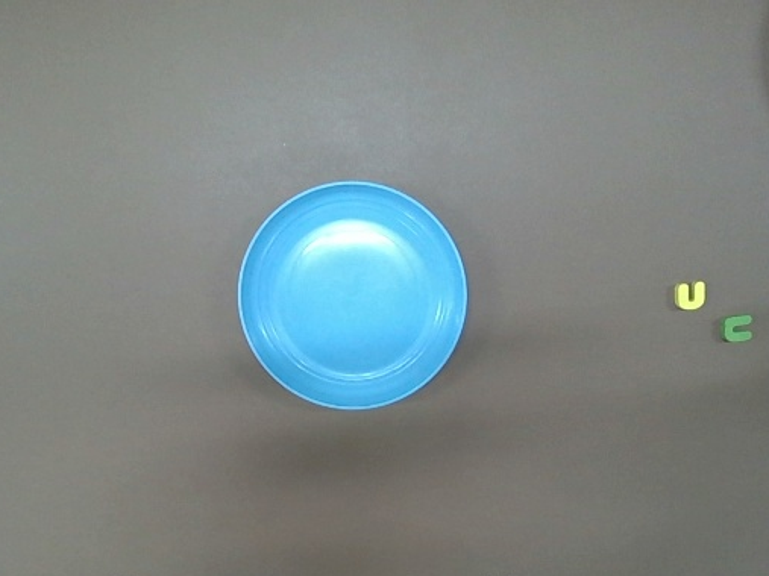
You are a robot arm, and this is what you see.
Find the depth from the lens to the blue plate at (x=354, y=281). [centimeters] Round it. The camera is 52 cm from the blue plate at (x=354, y=281).
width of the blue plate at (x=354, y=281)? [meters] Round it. Just about 0.20 m.
